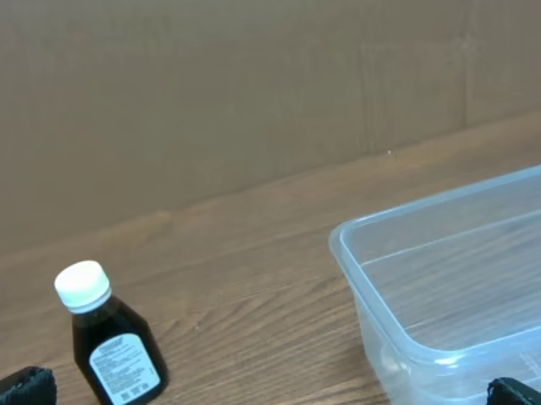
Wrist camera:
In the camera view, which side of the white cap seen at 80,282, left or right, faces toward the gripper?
right
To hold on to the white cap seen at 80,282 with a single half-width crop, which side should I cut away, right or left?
right
